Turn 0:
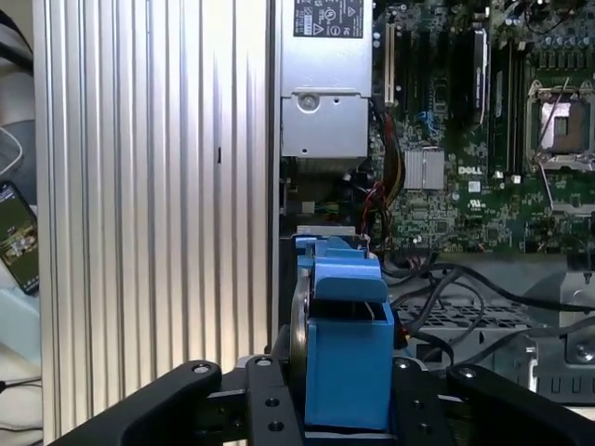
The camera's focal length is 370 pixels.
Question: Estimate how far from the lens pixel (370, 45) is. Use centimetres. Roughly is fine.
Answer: It's 26cm away.

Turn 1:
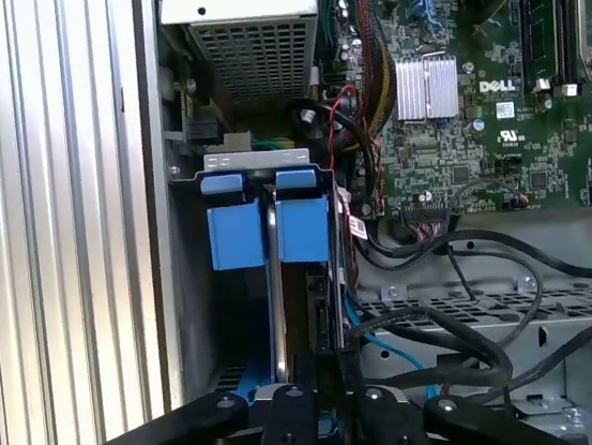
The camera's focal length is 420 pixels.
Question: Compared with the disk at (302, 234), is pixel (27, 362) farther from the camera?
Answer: Yep.

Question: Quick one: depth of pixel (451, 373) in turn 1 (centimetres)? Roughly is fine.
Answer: The camera is 17cm from pixel (451, 373) in turn 1.

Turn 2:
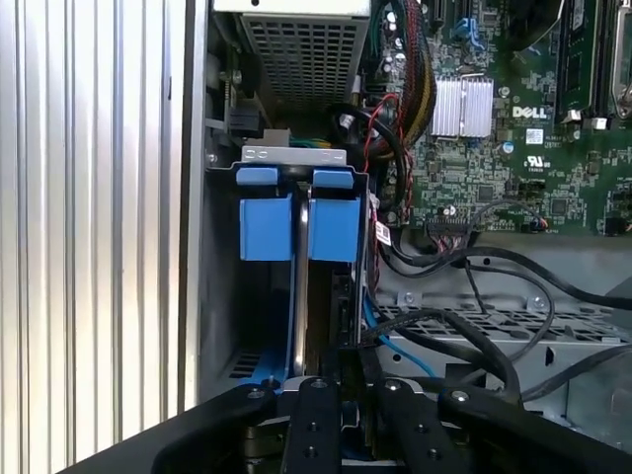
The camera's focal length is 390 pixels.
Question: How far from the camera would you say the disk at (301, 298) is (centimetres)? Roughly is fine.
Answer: The camera is 17cm from the disk at (301, 298).

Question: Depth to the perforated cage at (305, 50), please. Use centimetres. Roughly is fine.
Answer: I'd estimate 18cm.

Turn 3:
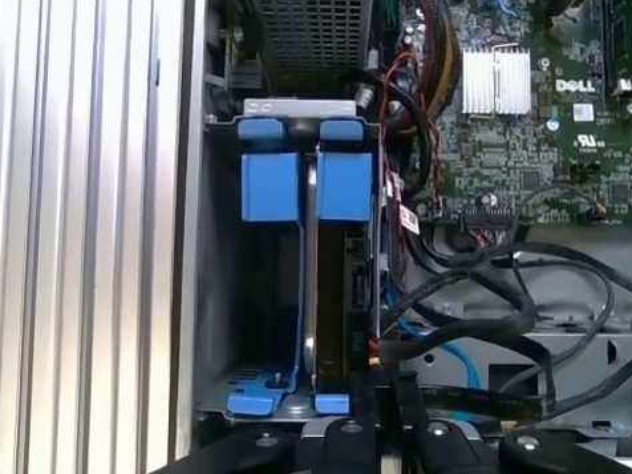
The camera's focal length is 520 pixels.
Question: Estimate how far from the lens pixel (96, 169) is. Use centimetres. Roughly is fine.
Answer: That's 37cm.

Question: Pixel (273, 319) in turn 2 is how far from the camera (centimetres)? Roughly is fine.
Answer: I'd estimate 30cm.

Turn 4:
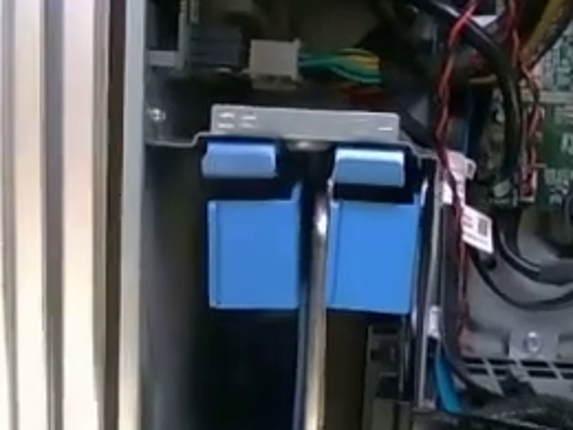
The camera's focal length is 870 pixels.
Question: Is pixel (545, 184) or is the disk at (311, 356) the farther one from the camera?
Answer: Pixel (545, 184) sits farther back.

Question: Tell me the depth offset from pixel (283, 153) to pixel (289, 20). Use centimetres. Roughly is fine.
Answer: Around 12cm deeper.

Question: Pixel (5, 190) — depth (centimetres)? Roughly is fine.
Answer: It's roughly 38cm from the lens.

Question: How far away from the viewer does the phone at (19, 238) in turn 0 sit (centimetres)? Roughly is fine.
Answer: That's 54cm.

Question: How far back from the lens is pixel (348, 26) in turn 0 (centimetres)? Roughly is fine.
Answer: The camera is 26cm from pixel (348, 26) in turn 0.

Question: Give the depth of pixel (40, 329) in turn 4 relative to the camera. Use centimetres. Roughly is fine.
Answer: Roughly 38cm.

